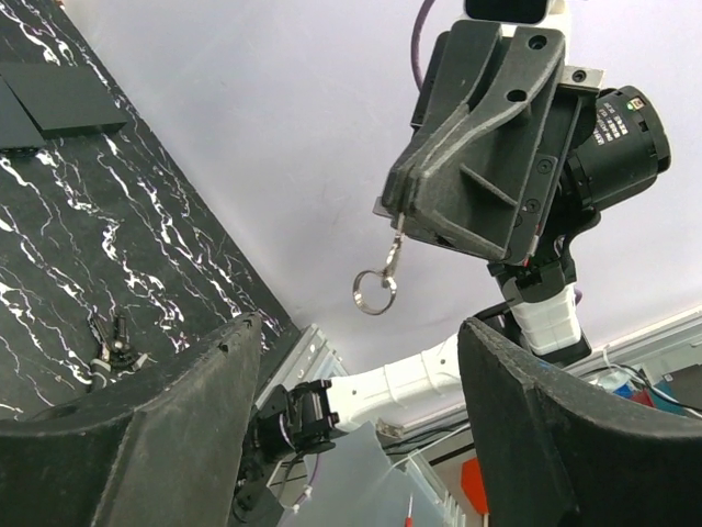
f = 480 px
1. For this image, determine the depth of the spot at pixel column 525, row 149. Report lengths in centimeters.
19.9 cm
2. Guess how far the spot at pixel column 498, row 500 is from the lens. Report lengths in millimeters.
103 mm
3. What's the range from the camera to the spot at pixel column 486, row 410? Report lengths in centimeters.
11.2 cm
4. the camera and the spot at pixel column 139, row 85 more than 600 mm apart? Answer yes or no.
Yes
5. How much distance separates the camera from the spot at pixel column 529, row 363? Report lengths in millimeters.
99 mm
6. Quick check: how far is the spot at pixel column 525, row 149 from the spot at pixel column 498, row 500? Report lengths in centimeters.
14.5 cm
